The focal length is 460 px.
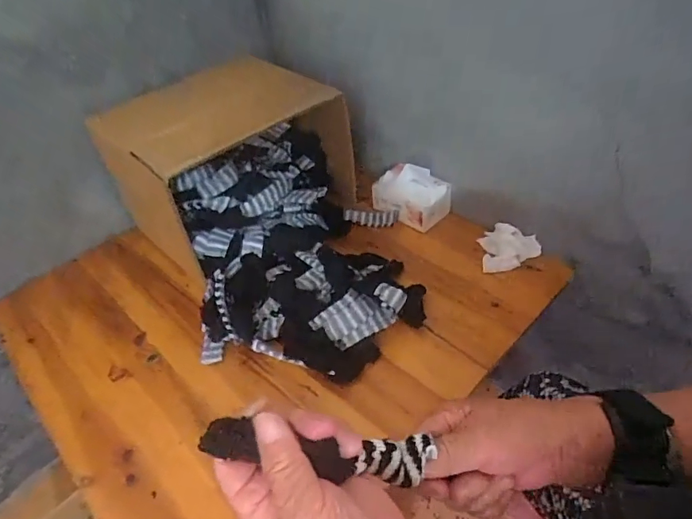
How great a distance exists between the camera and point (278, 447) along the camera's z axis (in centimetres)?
24.6

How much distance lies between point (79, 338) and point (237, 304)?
26.5 centimetres

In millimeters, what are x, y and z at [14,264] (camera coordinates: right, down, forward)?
(-585, 9, 829)

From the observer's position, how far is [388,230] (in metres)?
0.878

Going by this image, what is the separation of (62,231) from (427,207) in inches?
26.63

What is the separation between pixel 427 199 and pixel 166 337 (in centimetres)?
51.4

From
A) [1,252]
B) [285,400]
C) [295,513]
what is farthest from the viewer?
[1,252]

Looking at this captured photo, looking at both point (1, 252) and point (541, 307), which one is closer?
point (541, 307)

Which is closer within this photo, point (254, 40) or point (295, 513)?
point (295, 513)

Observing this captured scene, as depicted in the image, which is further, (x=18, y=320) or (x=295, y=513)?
(x=18, y=320)

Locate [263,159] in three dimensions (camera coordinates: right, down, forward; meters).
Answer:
(-0.156, -0.189, 0.880)

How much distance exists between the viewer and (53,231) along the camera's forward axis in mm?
859

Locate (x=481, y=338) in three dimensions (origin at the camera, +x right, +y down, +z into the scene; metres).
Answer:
(0.204, 0.118, 0.687)

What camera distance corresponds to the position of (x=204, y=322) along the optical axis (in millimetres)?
741

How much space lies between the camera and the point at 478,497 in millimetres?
306

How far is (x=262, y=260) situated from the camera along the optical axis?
771 millimetres

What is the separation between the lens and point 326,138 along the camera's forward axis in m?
0.888

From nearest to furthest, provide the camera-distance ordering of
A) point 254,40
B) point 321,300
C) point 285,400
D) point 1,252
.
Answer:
point 285,400
point 321,300
point 1,252
point 254,40

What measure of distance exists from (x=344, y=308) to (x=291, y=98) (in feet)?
1.434

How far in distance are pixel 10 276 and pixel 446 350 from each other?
766mm

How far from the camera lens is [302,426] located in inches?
10.39

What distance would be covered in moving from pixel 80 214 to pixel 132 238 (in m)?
0.100

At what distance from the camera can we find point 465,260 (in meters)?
0.811
